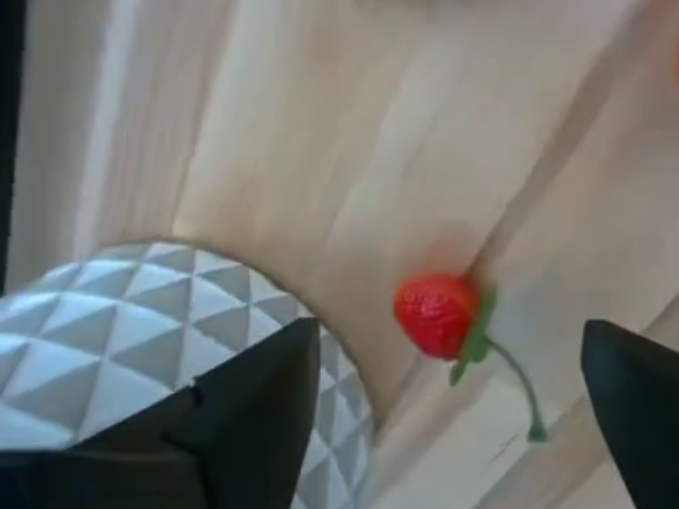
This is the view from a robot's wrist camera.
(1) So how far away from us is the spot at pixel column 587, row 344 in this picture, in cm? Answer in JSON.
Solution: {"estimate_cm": 10.0}
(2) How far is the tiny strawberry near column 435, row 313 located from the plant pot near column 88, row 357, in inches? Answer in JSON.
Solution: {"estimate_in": 3.1}
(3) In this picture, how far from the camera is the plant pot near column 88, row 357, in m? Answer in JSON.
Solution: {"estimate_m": 0.120}
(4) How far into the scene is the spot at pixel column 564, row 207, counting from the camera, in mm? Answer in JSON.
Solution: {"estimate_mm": 127}
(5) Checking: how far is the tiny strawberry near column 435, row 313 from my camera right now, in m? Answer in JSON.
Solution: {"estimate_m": 0.134}
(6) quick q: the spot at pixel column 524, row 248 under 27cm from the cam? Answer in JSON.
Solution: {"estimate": true}
